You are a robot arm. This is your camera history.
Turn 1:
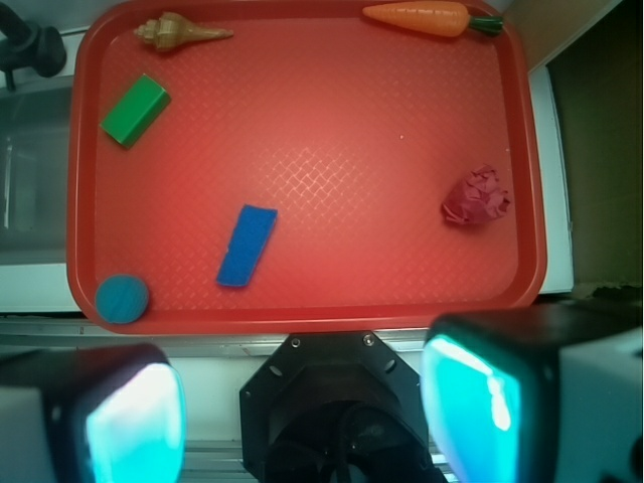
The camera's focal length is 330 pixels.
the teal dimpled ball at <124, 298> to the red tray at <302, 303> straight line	14.2 centimeters
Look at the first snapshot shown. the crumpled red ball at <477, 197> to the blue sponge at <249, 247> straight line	18.5 centimeters
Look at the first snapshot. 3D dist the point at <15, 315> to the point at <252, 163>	25.1 centimeters
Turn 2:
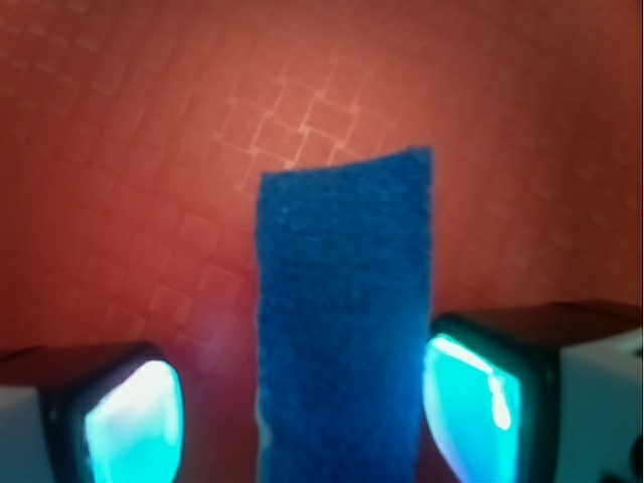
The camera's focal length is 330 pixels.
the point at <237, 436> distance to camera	6.9 centimeters
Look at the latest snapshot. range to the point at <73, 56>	6.9 centimeters
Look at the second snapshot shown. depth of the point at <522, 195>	6.9 centimeters
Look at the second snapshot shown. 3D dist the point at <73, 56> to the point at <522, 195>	10.4 centimeters
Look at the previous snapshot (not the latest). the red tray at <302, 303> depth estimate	27.9 centimeters
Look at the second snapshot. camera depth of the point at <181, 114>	6.9 centimeters
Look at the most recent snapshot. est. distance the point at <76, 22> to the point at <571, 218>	12.0 centimeters
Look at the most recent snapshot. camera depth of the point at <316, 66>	6.9 centimeters
